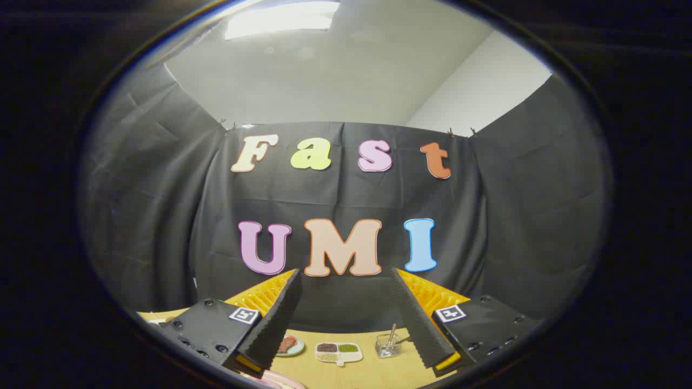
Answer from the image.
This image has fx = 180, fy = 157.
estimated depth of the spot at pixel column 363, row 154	77.1 cm.
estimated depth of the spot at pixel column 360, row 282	68.7 cm.
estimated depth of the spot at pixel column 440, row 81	104.1 cm.
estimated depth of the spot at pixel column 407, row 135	81.5 cm.
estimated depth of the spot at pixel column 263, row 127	85.1 cm.
